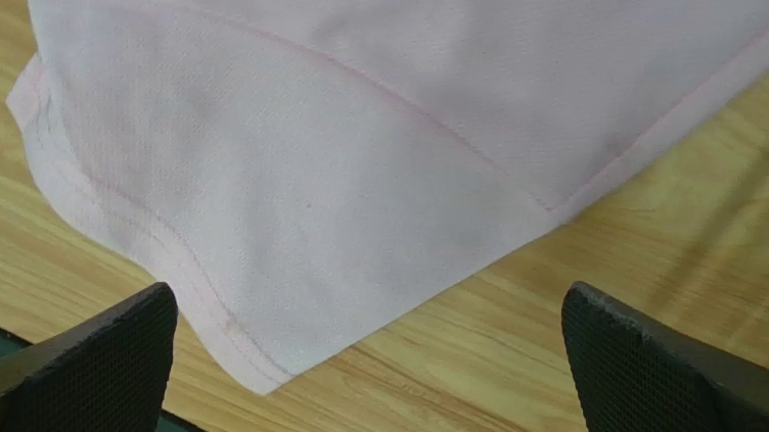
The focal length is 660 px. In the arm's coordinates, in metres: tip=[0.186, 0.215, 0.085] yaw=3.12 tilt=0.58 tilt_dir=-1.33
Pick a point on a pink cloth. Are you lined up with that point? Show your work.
Pink cloth: at (386, 42)
Where the gripper would land: (413, 196)
Error right in the picture ≈ -0.008 m
Error up in the picture ≈ 0.050 m
Picture right, in the arm's axes = (cos(yaw), sin(yaw)) = (cos(3.12), sin(3.12)) = (-1.000, 0.022)
Picture up, in the arm's axes = (-sin(yaw), cos(yaw)) = (-0.022, -1.000)
Move = error right × picture right + error up × picture up = -0.008 × (-1.000, 0.022) + 0.050 × (-0.022, -1.000) = (0.007, -0.050) m
Target = tip + move = (0.186, 0.215) + (0.007, -0.050) = (0.193, 0.165) m
Length of the move = √(0.007² + (-0.050)²) = 0.050 m
Lined up (within 0.02 m)? 0.050 ≥ 0.02, so no
